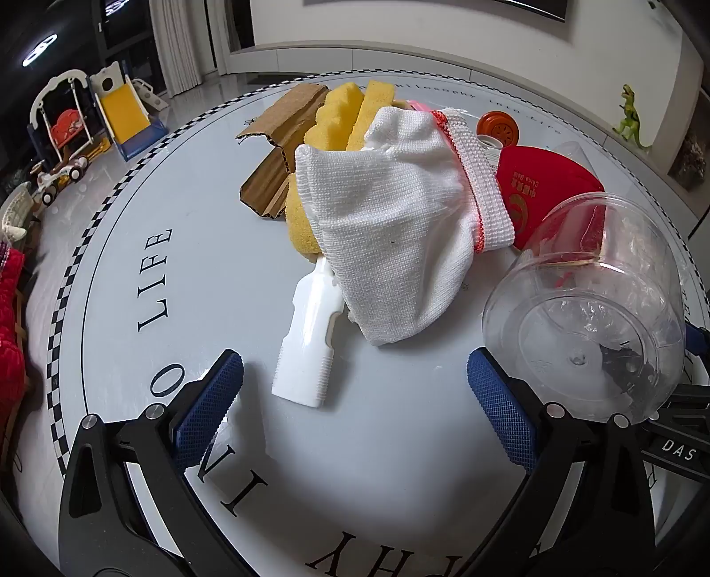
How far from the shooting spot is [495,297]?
11.6cm

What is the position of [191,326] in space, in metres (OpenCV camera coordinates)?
(-0.079, 0.020, 0.113)

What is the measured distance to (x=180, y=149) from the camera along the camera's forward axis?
0.735 feet

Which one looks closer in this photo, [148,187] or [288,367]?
[288,367]

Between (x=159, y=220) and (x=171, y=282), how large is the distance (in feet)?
0.221

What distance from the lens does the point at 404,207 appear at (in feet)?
0.276

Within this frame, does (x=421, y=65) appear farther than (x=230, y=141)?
Yes

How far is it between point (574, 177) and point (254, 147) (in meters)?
0.237

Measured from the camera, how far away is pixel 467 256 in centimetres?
9.8

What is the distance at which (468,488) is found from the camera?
7.5cm

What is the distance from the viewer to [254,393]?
0.318 feet

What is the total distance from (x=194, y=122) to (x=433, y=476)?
417 mm

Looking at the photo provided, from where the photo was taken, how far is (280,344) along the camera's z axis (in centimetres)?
11.0

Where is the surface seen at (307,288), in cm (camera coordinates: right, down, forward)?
(-2.0, 0.2, 10.8)

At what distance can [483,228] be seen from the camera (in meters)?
0.098

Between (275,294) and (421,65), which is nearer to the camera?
(275,294)

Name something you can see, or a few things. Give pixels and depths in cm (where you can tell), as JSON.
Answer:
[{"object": "orange lid", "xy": [497, 129], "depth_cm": 20.0}, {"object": "red pouch", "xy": [546, 182], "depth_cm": 10.6}, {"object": "clear plastic jar", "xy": [586, 306]}, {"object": "round white desk", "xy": [133, 249], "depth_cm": 14.2}, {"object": "white knit glove", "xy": [386, 231], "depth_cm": 8.4}]

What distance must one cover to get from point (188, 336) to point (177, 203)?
0.118 metres
